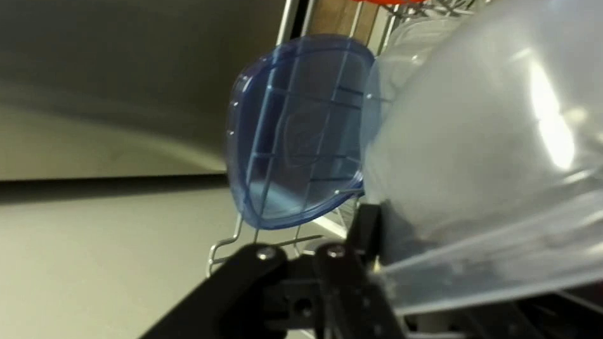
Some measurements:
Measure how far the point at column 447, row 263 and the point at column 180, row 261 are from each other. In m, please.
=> 0.675 metres
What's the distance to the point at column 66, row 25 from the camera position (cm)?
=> 72.5 centimetres
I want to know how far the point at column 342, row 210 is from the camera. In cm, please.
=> 52.6 centimetres
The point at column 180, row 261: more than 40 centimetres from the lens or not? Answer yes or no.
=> Yes
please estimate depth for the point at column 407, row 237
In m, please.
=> 0.144 metres
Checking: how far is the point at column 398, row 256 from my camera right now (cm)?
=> 14.6 centimetres
